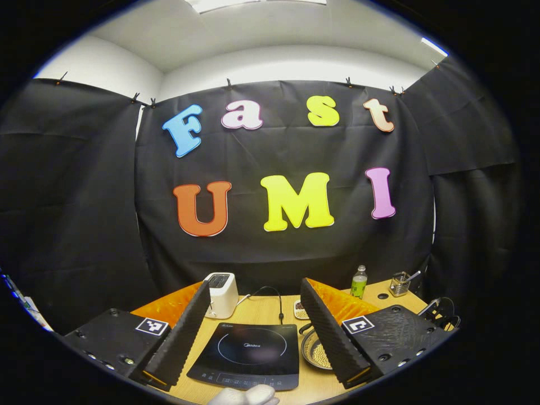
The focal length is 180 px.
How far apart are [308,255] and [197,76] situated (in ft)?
5.39

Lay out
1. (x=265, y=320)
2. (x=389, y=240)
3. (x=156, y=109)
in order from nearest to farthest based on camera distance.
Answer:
(x=265, y=320) < (x=389, y=240) < (x=156, y=109)

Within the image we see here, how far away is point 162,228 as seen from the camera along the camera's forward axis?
81.0 centimetres

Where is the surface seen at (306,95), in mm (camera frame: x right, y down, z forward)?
(225, -717, 873)

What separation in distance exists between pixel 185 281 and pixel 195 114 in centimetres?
107.3

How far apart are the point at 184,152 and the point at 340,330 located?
1004 mm

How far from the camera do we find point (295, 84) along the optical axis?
87.7cm

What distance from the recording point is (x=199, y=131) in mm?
856

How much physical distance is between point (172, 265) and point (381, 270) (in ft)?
3.69

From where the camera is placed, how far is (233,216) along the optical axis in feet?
2.71

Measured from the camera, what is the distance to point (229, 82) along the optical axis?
2.959 feet

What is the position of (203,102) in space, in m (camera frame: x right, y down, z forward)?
(-0.386, -0.688, 0.876)

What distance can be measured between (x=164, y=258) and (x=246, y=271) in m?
0.46

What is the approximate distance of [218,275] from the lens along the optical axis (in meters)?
0.67

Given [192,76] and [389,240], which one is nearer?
[389,240]

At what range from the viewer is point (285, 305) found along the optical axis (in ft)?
2.09

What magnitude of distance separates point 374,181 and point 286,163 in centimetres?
47.1

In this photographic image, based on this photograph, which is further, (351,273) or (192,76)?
(192,76)

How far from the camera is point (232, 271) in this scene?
2.636 feet

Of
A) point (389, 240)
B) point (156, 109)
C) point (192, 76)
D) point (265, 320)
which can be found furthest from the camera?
point (192, 76)

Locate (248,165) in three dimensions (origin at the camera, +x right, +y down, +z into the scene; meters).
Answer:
(-0.103, -0.202, 0.847)

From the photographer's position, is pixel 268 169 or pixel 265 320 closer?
pixel 265 320

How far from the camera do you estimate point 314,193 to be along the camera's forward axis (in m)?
0.84
